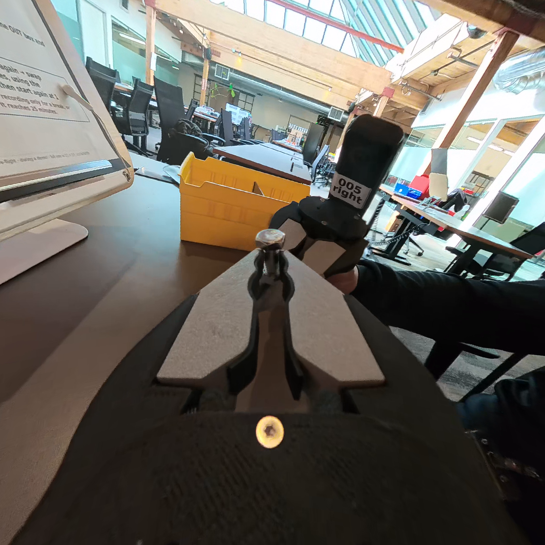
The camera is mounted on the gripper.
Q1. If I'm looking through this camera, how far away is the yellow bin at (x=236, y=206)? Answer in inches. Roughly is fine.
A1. around 14 inches

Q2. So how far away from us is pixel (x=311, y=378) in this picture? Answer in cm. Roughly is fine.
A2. around 7 centimeters

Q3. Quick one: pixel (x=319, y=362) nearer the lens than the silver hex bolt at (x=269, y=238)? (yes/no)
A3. yes

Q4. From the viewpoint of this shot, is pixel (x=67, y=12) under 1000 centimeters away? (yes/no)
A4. yes

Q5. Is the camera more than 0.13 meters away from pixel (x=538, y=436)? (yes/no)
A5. yes

